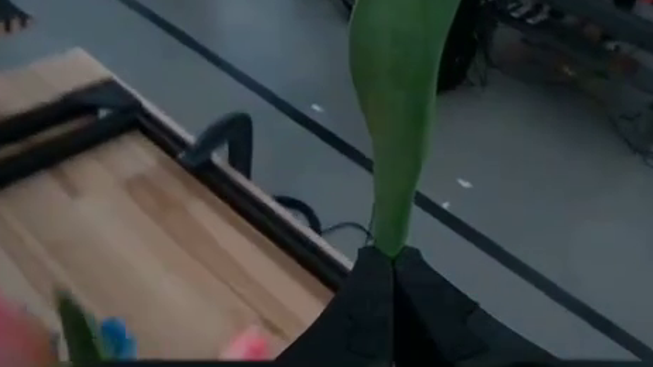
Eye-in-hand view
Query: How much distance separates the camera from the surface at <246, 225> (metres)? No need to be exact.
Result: 0.48 metres
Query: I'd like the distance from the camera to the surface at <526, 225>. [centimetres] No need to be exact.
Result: 179 centimetres
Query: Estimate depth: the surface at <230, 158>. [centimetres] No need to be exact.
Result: 55 centimetres
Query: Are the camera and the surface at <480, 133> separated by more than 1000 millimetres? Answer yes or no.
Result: yes
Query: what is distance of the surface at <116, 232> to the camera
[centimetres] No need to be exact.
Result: 44 centimetres
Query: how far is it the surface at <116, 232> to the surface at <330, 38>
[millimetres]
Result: 2305 millimetres
